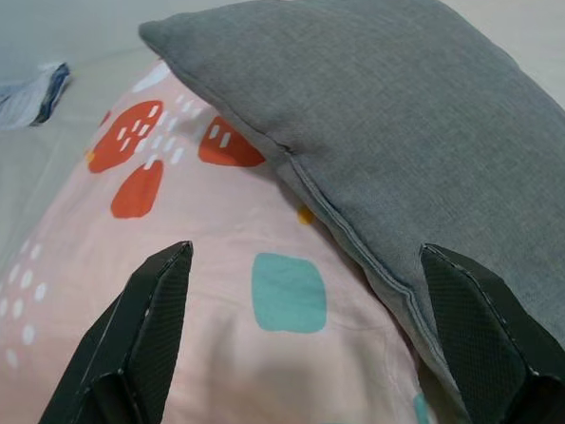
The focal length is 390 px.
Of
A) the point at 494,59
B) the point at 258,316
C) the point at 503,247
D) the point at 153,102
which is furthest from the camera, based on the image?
the point at 153,102

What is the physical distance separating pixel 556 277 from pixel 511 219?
0.119 feet

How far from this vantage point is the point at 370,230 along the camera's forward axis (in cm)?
21.7

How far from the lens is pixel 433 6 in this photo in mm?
300

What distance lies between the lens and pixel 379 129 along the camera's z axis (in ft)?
0.717

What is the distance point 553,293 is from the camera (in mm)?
201

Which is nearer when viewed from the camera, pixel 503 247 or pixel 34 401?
pixel 503 247

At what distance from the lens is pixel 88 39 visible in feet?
2.799

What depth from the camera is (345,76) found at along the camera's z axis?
9.04 inches

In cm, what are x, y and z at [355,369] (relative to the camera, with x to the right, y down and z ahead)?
(4.3, 9.1, 22.7)

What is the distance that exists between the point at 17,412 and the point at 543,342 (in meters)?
0.366

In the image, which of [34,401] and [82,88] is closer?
[34,401]

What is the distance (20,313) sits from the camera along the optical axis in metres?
0.282

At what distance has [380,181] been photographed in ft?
0.705

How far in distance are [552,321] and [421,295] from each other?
0.207 ft

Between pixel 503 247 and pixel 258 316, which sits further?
pixel 258 316

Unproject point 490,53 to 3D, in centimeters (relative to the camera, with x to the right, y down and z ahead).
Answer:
(15.1, -11.5, 28.0)

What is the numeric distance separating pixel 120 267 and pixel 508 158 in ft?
0.847

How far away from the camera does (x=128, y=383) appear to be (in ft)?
0.222

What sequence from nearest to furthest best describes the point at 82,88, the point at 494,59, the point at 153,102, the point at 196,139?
the point at 494,59 < the point at 196,139 < the point at 153,102 < the point at 82,88

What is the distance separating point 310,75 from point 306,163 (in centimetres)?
5.3

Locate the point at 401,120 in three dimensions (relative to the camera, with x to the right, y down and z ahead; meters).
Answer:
(0.068, -0.053, 0.222)
